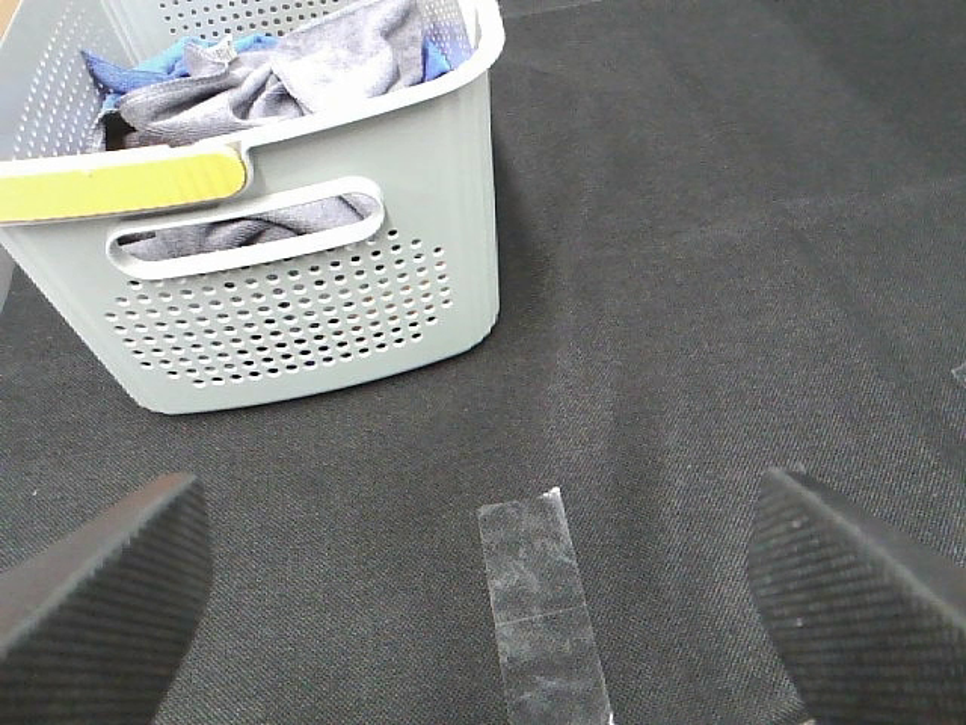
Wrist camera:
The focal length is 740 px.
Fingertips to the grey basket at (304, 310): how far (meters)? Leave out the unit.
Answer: 0.282
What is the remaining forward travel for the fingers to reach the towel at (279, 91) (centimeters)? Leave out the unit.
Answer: 40.0
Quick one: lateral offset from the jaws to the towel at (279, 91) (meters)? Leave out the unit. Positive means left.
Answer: +0.122
